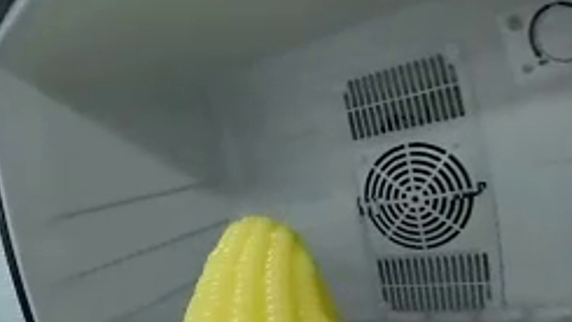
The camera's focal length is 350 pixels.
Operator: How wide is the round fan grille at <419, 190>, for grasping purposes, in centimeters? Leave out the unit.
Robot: 7.7
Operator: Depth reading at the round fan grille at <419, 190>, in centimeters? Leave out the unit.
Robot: 23.7
